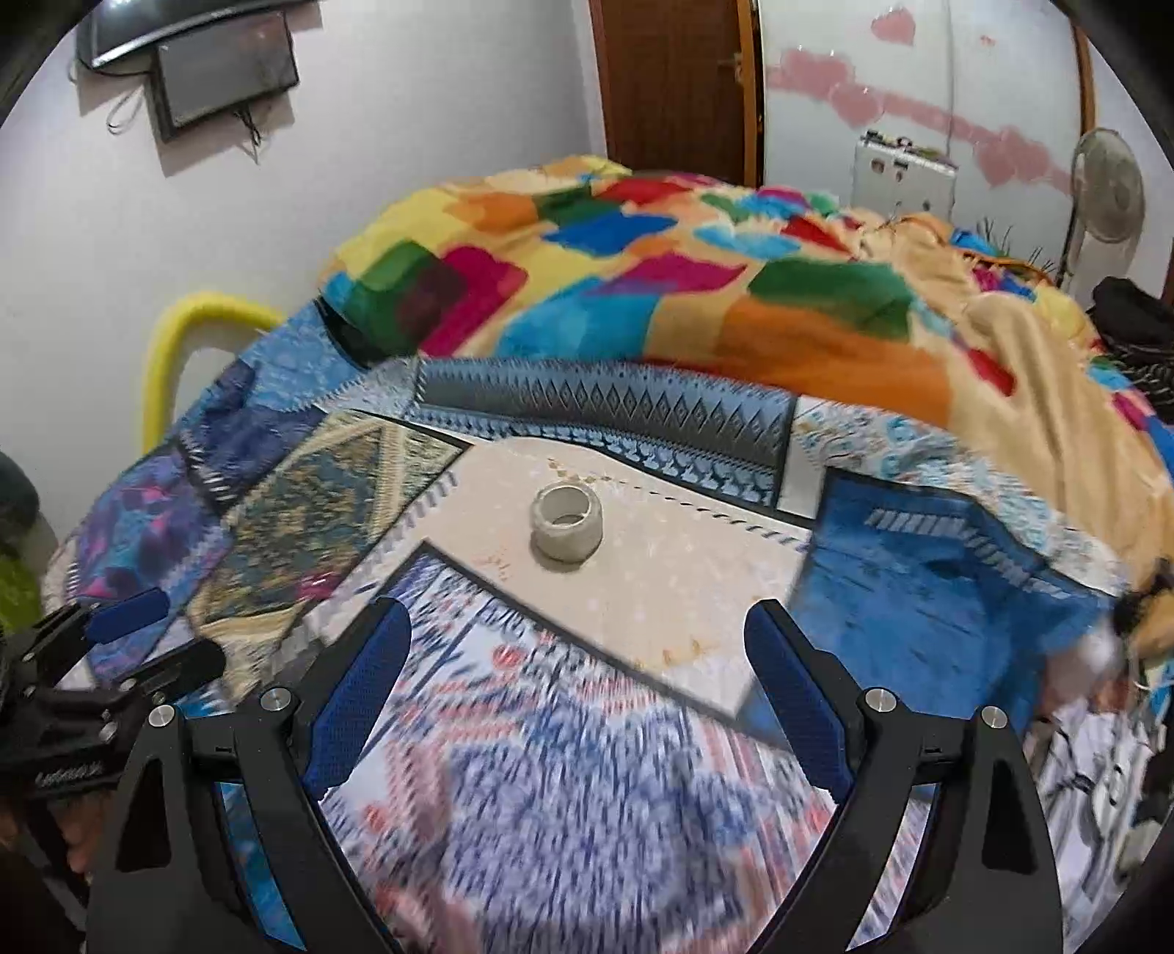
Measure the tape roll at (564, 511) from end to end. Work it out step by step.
True size ≈ 4.1 cm
Edges: (567, 482), (567, 562)
Size in pixels = 562 − 482 = 80 px
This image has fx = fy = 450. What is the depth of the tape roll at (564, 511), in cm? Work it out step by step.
Distance = focal length × true size ÷ size in pixels = 450 × 4.1 ÷ 80 = 23.1 cm
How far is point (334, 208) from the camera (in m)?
0.99
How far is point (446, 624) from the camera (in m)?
0.22
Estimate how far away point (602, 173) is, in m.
0.76
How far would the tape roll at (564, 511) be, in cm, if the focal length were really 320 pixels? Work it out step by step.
Distance = focal length × true size ÷ size in pixels = 320 × 4.1 ÷ 80 = 16.4 cm
